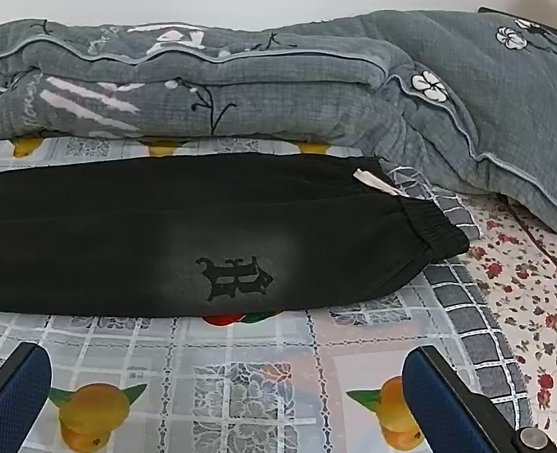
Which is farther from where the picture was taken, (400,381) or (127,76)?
(127,76)

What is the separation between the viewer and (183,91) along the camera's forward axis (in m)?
0.60

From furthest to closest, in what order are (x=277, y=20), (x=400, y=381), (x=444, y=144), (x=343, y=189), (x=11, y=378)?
(x=277, y=20)
(x=444, y=144)
(x=343, y=189)
(x=400, y=381)
(x=11, y=378)

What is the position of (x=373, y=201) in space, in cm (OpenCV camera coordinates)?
(11.4, -2.9, 48.8)

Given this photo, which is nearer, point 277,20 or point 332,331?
point 332,331

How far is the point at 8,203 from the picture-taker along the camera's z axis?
0.48m

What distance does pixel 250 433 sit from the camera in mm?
275

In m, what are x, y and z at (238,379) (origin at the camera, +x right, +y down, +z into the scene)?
(-0.030, 0.120, 0.310)

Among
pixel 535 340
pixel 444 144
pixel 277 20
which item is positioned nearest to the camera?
pixel 535 340

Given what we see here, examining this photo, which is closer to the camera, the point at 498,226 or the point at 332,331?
the point at 332,331

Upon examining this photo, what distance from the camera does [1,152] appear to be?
0.59m

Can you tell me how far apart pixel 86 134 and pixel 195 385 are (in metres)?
0.48

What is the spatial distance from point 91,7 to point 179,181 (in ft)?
1.89

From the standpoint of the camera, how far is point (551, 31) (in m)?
0.64

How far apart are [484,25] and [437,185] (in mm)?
344

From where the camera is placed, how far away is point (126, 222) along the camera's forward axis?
425mm

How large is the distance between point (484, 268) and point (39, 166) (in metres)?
0.66

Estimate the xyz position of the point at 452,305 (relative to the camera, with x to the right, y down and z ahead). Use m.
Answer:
(0.180, 0.079, 0.396)

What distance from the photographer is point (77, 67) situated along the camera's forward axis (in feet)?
1.94

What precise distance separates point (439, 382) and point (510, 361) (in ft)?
1.02

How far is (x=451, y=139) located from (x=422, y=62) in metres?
0.17

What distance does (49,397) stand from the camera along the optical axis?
0.27 metres

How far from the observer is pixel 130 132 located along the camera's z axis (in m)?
0.61
